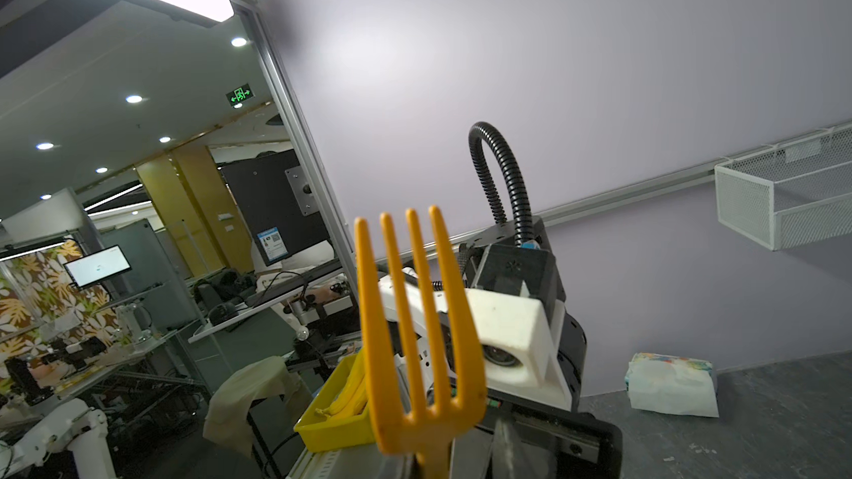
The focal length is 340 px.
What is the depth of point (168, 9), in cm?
48.8
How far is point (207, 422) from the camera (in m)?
1.506
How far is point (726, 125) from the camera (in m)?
0.604
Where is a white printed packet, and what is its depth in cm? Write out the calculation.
Position in the image: (669, 384)
Edge pixels: (669, 414), (677, 357)
Size in the image = √((677 - 669)² + (414 - 357)²) = 58 px
Physical size ≈ 10.2 cm
Depth = focal length × physical size / size in the image = 340 × 10.2 / 58 = 59.8 cm
